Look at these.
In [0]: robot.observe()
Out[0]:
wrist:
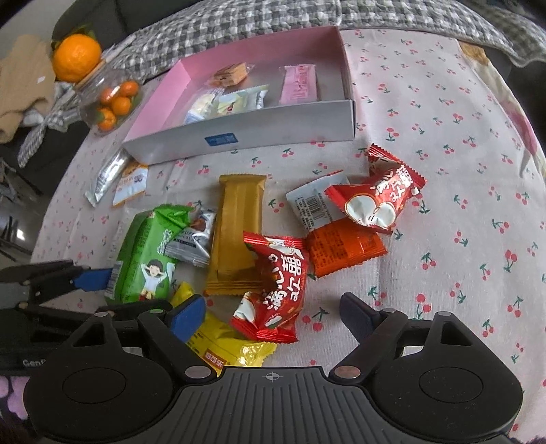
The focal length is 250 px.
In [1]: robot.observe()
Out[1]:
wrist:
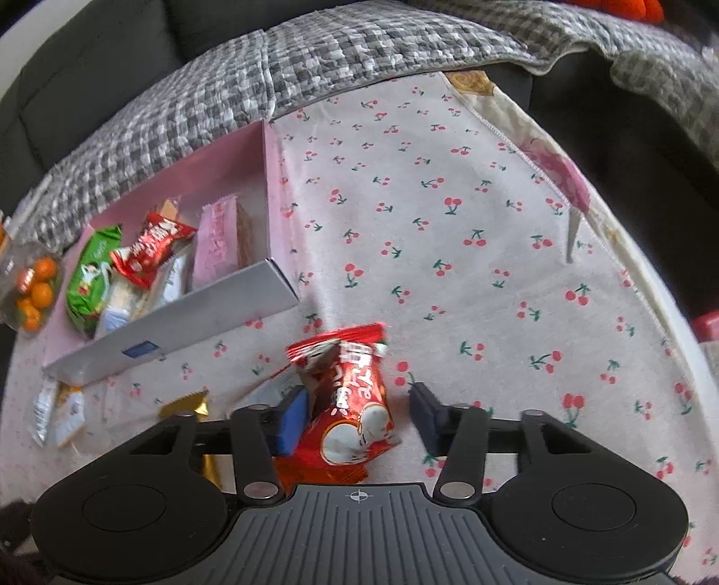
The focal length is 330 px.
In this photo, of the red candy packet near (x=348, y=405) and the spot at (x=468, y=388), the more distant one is the spot at (x=468, y=388).
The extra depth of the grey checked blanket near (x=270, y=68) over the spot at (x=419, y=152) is 64 mm.
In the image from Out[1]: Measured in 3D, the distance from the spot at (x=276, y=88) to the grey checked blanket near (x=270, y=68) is 44 mm.
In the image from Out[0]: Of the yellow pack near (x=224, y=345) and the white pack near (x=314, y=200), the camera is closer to the yellow pack.
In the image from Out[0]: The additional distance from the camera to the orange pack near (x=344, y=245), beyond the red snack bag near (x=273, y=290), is 36 mm.
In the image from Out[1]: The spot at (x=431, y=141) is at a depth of 261 mm.
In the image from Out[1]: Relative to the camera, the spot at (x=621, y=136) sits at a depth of 332 mm.
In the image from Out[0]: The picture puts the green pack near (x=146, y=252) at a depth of 173 mm.
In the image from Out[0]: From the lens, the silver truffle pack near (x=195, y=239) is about 183 mm away.
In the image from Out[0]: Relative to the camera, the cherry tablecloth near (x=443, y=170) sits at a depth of 173 mm.
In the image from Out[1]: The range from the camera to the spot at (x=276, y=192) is 233 mm.
